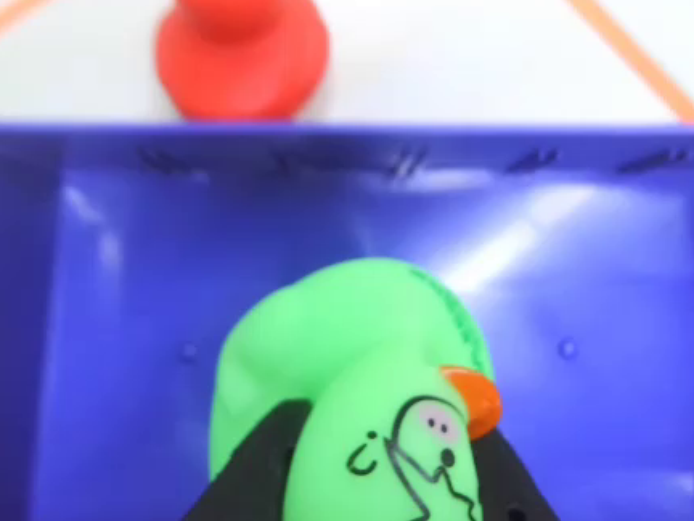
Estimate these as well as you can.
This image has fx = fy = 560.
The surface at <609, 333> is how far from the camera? about 20.6 centimeters
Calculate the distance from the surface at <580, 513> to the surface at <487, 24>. about 19.4 centimeters
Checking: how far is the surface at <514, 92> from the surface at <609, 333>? about 10.3 centimeters
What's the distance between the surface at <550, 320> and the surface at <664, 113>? about 10.3 centimeters
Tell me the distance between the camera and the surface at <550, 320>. about 20.6 centimeters
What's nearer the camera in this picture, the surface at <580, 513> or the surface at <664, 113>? the surface at <580, 513>
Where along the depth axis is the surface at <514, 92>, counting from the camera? about 23.3 centimeters
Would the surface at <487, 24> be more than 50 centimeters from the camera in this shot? no
